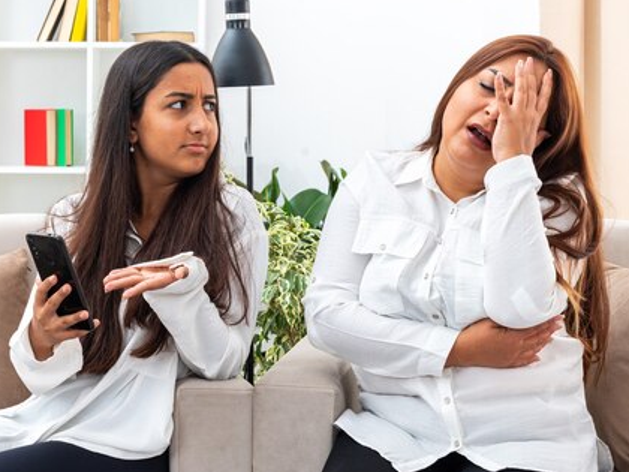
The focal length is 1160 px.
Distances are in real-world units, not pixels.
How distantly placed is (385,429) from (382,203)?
39 centimetres

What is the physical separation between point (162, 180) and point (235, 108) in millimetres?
1949

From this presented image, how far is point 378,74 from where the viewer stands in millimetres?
4017

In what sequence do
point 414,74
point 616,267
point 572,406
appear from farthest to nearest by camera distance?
point 414,74 > point 616,267 > point 572,406

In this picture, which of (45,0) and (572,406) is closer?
(572,406)

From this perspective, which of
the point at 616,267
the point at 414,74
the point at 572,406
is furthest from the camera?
the point at 414,74

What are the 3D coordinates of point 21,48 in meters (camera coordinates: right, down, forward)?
(-1.02, -0.65, 4.04)

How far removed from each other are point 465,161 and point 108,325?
68 centimetres

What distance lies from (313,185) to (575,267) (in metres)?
2.17

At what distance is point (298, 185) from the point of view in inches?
160

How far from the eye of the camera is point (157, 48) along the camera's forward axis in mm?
2089

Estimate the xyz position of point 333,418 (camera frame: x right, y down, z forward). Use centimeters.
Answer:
(3, 31, 193)

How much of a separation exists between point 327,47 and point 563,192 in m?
2.15

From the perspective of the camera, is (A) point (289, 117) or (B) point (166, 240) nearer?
(B) point (166, 240)

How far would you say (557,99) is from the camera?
1999 mm

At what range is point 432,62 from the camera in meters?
3.98

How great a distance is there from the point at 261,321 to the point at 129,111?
3.71 ft

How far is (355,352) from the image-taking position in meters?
1.93

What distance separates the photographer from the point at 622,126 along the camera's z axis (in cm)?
384

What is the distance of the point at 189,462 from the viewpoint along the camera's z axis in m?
1.96

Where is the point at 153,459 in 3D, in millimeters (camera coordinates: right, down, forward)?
(-272, 376, 1944)

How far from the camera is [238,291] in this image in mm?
2054

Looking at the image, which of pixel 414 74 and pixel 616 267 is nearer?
pixel 616 267
